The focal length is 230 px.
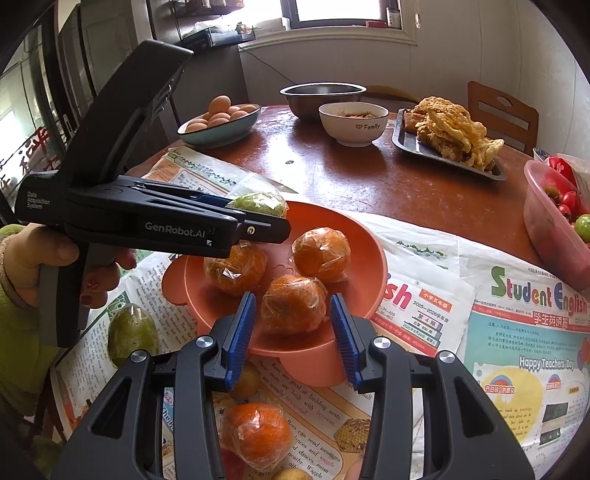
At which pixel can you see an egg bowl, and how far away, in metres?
[218,129], 0.358 metres

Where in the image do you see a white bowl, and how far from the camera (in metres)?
(354, 126), 0.286 metres

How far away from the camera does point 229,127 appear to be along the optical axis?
14.40 inches

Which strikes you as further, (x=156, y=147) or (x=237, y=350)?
(x=156, y=147)

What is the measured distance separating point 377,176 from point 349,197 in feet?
0.206

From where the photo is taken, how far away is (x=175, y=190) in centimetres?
15.9

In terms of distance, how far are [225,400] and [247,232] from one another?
4.48 inches

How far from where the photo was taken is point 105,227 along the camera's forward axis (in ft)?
0.226

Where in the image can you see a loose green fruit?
(131, 335)

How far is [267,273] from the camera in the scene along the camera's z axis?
0.181 m

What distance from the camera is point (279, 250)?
196mm

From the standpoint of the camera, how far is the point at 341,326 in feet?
0.307

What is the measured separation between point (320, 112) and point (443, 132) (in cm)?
21.0

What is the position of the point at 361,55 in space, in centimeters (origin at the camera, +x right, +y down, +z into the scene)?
(33.8, -91.3, 77.7)

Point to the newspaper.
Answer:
[516,332]

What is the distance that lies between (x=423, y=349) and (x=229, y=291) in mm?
143

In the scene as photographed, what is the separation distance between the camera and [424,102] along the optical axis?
28.7 centimetres

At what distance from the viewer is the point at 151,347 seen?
12.8cm

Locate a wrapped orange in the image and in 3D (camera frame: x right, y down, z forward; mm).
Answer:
[256, 435], at (-17, 90, 77)

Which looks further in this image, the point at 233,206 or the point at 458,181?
the point at 458,181

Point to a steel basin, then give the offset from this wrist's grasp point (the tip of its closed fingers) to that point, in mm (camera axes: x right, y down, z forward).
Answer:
(320, 96), offset (52, -311, 227)

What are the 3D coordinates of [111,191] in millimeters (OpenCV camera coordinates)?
(-82, -24, 76)

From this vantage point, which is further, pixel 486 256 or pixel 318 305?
pixel 486 256
